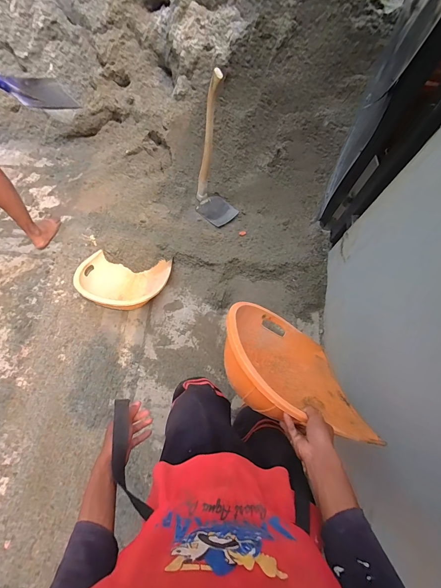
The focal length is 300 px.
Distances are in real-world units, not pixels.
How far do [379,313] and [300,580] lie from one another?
0.708 m

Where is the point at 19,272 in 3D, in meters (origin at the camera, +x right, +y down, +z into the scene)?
(-1.028, -0.109, 1.549)

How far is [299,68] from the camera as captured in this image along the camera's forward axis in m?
1.245

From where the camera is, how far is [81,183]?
182.3 centimetres

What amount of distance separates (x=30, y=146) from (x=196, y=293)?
1564 mm

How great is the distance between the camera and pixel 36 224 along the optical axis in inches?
62.35

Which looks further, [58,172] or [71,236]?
[58,172]

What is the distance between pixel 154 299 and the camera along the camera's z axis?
57.85 inches

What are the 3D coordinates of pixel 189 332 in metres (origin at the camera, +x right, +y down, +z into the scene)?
(-0.143, 0.179, 1.403)

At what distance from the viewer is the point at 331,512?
1.352 feet

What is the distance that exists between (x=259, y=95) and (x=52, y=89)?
1.026 m

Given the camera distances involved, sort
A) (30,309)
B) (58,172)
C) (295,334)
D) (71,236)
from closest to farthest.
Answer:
(295,334) < (30,309) < (71,236) < (58,172)

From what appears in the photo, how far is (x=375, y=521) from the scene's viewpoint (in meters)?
0.638

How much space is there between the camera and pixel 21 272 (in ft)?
5.082

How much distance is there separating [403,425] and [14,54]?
260.4 centimetres

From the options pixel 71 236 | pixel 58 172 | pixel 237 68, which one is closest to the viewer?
pixel 237 68

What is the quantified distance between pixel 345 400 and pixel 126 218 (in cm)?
140.8

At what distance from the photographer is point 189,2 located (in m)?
1.294

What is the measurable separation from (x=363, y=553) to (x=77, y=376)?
1274 mm

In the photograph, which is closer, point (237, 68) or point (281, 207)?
point (237, 68)

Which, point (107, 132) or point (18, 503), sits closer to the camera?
point (18, 503)

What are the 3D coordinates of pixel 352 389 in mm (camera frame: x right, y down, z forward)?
(383, 279, 882)

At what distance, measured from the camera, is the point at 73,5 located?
1.607 m
